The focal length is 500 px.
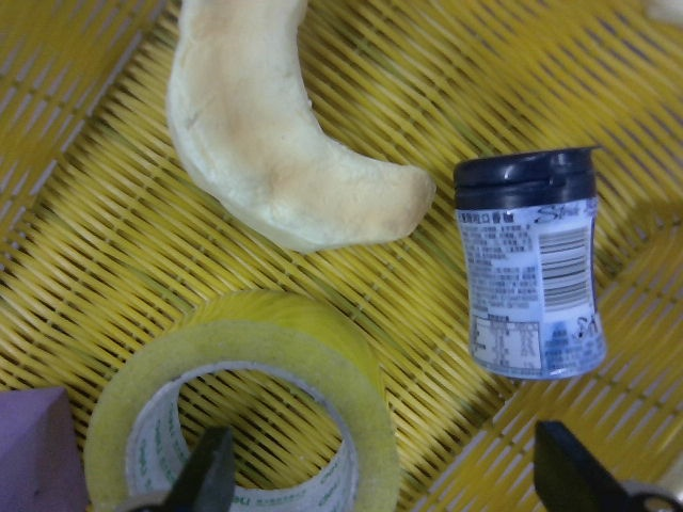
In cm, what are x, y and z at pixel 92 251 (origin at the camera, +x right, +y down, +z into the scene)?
(-10.4, -0.3, 20.6)

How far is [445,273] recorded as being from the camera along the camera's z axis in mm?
212

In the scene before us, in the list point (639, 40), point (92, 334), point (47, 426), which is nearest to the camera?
point (639, 40)

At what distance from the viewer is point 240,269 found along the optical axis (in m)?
0.211

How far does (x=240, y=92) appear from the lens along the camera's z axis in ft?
0.529

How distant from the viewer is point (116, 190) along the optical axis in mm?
203

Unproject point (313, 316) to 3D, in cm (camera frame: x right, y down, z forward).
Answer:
(-1.1, 2.2, 18.7)

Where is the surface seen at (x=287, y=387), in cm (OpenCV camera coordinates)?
(-2.4, 5.8, 21.9)

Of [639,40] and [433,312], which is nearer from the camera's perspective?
[639,40]

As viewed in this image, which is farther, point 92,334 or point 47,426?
point 92,334

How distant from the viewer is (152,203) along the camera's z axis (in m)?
0.204

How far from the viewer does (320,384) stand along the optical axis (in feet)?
0.544

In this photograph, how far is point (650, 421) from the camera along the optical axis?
0.173m

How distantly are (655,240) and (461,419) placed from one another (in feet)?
0.367

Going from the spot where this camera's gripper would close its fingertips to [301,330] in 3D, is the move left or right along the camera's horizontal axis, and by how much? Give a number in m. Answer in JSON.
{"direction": "left", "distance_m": 0.026}

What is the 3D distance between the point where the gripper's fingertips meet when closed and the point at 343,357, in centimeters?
2.8

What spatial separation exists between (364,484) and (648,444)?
9.9 cm

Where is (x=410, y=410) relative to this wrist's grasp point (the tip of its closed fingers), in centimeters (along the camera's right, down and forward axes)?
(1.8, 1.1, 6.2)

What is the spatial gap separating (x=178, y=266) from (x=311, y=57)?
0.335 ft

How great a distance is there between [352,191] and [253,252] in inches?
2.28

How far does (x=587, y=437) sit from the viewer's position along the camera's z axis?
0.617 feet

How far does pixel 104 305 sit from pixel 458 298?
0.497ft

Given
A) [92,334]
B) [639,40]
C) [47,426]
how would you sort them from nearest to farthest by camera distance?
[639,40], [47,426], [92,334]

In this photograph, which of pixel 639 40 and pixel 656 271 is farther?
pixel 656 271

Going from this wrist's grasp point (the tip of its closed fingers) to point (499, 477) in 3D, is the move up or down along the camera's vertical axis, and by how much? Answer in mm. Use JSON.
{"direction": "down", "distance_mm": 35}

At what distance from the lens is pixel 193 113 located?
0.513 ft

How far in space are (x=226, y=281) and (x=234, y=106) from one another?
8.0 centimetres
